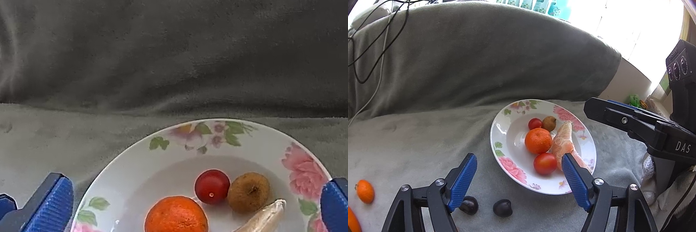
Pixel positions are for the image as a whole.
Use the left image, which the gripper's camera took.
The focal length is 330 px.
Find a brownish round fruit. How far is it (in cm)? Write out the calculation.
Position in the image: (248, 191)
Endpoints: (228, 206), (268, 181)
Size in pixels = sqrt((268 - 228)^2 + (206 - 181)^2) = 47 px
Physical size: about 3.1 cm
Distance = focal length * physical size / size in pixels = 330 * 3.1 / 47 = 21.8 cm
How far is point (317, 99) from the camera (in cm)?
27.3
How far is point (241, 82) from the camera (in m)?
0.292
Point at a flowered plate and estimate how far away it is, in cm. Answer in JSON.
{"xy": [303, 173], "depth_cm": 20.4}
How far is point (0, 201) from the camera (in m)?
0.177
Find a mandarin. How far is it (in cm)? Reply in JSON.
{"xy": [177, 226], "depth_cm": 18.4}
